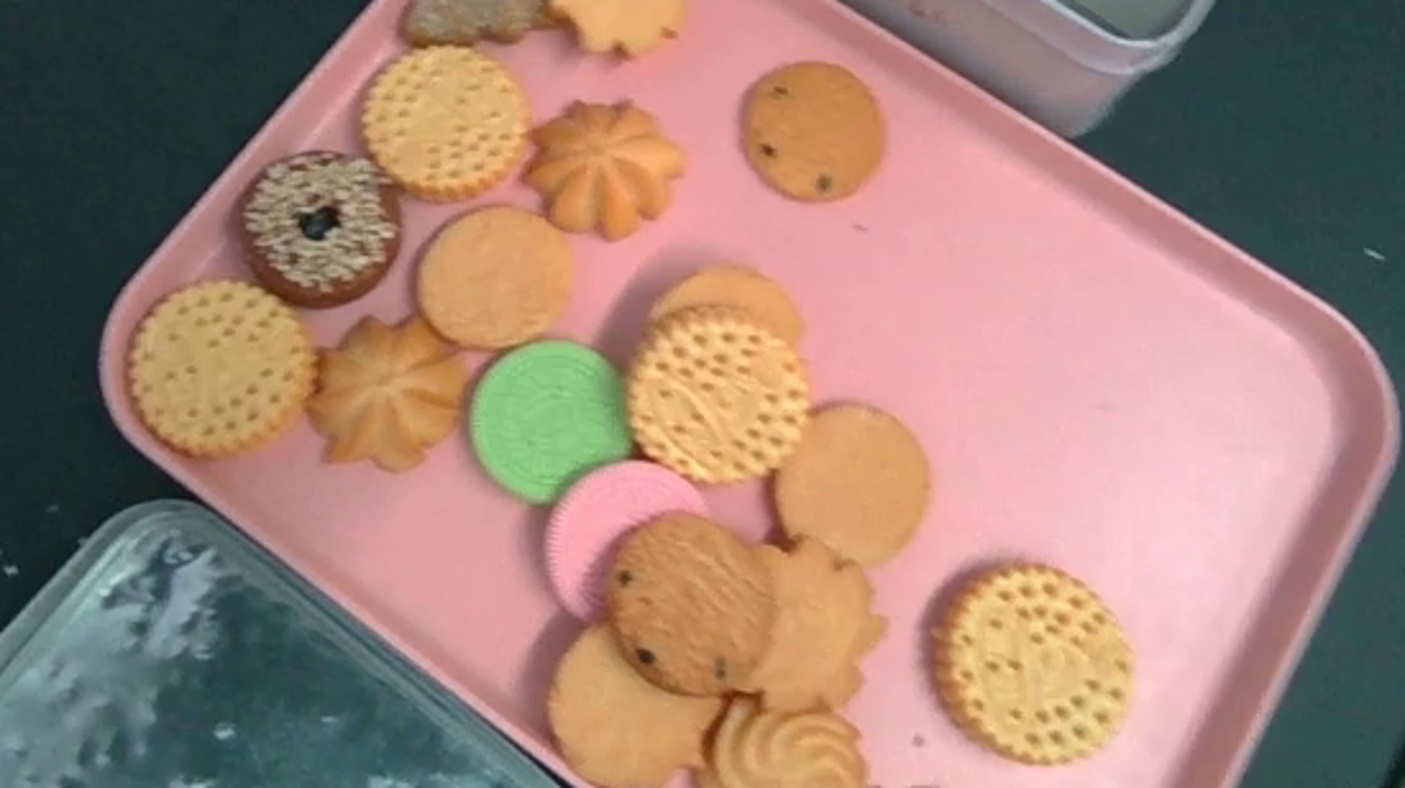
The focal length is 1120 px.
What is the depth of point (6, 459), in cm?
30.3
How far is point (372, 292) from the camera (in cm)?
31.4
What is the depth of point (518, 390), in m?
0.30
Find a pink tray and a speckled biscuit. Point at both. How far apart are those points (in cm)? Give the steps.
Pink tray: pixel (1147, 408), depth ≈ 30.7 cm
Speckled biscuit: pixel (687, 574), depth ≈ 27.2 cm
Offset in the image plane ≈ 13.5 cm
Depth offset = 30.7 - 27.2 = 3.5 cm
Straight-line distance = √(offset in the image plane² + depth offset²) = √(13.5² + 3.5²) = 13.9 cm
